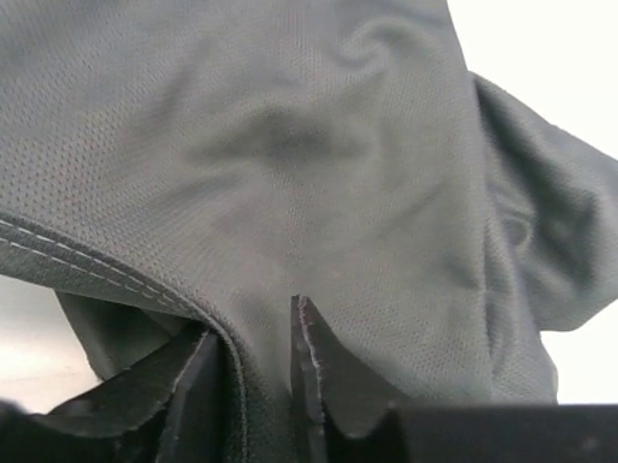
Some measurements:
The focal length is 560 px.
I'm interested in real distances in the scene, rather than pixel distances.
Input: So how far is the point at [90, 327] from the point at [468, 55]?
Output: 159mm.
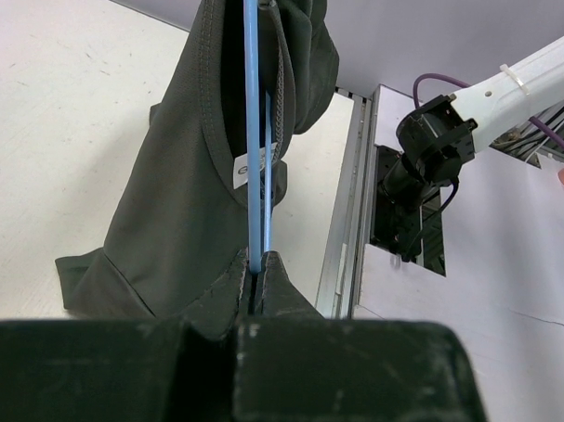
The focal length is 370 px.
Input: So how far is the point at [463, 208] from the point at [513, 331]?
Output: 199mm.
